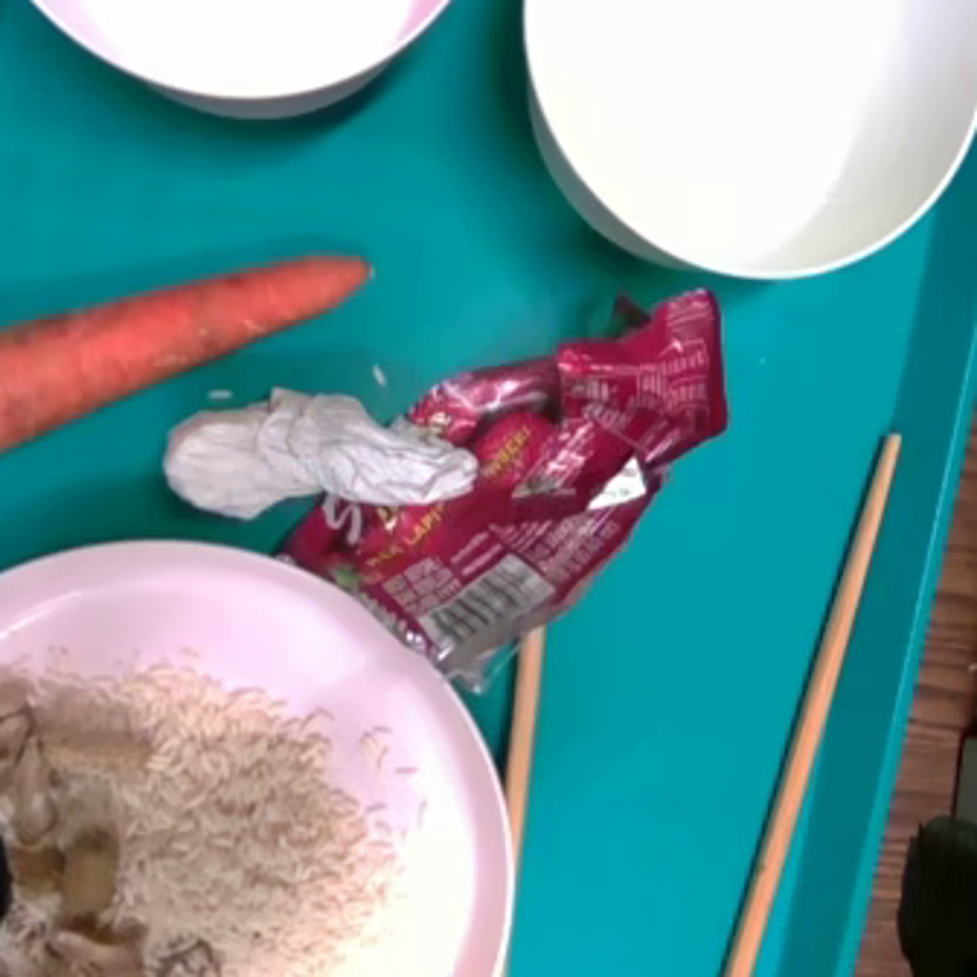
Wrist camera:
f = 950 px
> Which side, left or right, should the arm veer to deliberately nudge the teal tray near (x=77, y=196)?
Left
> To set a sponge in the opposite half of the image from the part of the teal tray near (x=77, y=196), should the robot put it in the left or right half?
Right
